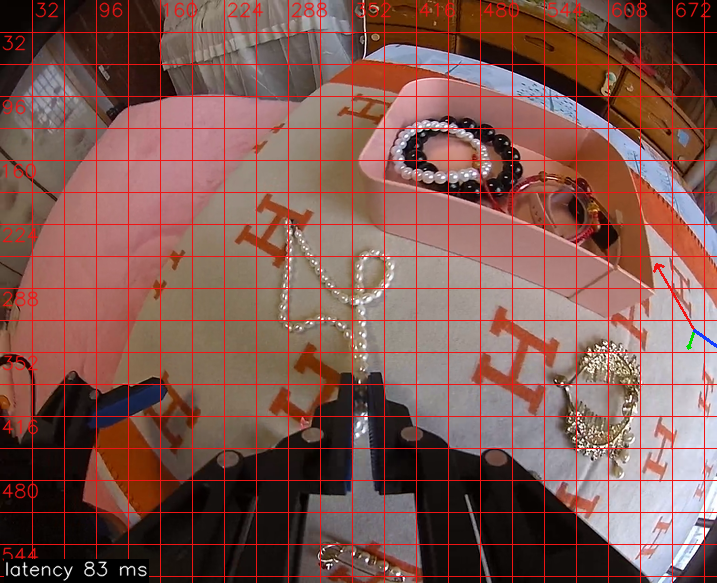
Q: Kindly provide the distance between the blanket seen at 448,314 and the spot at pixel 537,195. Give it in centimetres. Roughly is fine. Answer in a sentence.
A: distance from the blanket seen at 448,314 to the spot at pixel 537,195 is roughly 10 cm
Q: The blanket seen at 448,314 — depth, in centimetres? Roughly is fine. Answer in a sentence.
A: From the lens, the blanket seen at 448,314 is about 14 cm away.
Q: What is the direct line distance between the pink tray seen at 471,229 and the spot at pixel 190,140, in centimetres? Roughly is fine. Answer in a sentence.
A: A string stretched from the pink tray seen at 471,229 to the spot at pixel 190,140 would measure 64 cm.
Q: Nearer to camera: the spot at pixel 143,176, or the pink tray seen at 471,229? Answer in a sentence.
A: Looking at the spot at pixel 143,176 and the pink tray seen at 471,229, what sits nearer the lens is the pink tray seen at 471,229.
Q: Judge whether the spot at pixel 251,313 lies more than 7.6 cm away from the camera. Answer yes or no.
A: Yes
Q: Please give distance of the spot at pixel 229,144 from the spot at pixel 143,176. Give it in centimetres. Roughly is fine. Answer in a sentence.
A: The estimated distance from the spot at pixel 143,176 to the spot at pixel 229,144 is 28 cm.
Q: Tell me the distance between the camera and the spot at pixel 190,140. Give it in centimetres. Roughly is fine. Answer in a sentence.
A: Along the camera's viewing axis, the spot at pixel 190,140 is 44 cm out.
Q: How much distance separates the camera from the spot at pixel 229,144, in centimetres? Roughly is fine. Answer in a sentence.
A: The z-distance from the camera to the spot at pixel 229,144 is 41 cm.
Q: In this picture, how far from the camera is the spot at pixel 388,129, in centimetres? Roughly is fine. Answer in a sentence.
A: The photo places the spot at pixel 388,129 at a depth of 14 cm.
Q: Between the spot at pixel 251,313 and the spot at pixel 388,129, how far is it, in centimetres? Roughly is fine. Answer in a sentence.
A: Measured point to point, the spot at pixel 388,129 and the spot at pixel 251,313 are 14 cm apart.
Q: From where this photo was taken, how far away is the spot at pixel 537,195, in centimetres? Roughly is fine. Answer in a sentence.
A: The distance from the camera to the spot at pixel 537,195 is 13 cm.
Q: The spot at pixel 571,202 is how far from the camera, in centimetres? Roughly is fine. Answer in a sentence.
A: The camera sees the spot at pixel 571,202 at a depth of 14 cm.
